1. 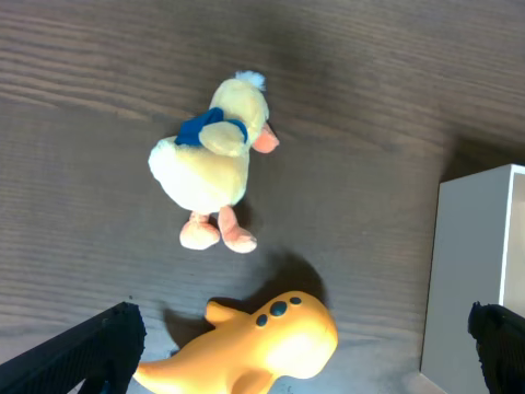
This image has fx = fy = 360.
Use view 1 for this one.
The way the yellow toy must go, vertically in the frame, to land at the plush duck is up.
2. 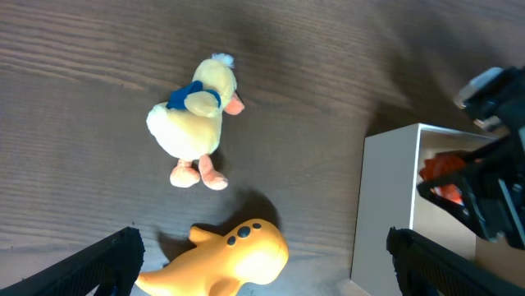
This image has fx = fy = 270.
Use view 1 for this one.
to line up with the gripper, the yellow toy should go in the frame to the right.
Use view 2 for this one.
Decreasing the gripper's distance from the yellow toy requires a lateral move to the left.
